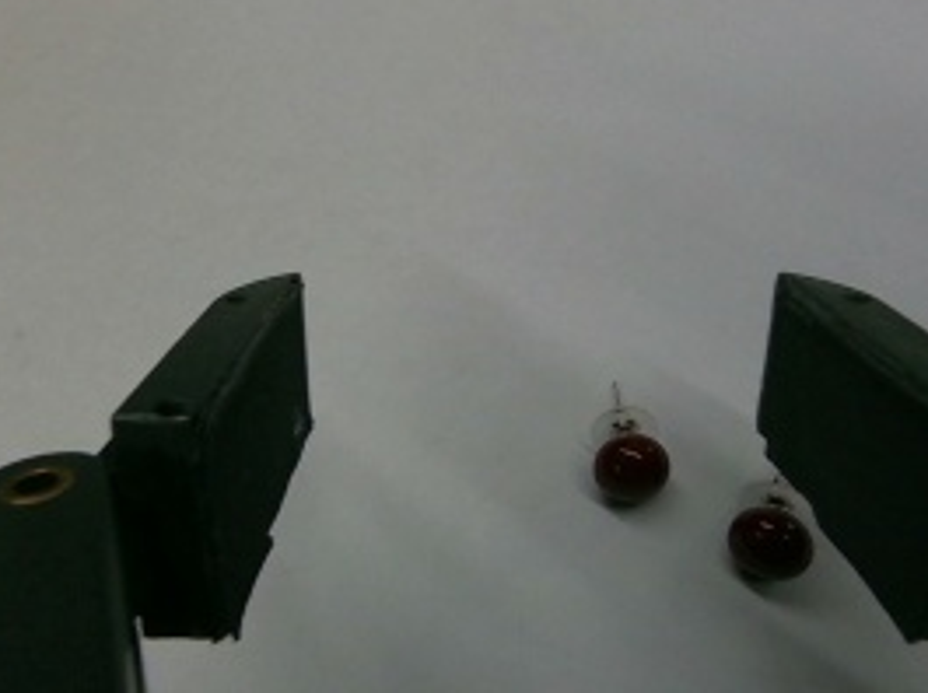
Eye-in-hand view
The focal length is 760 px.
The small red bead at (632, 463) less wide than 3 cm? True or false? True
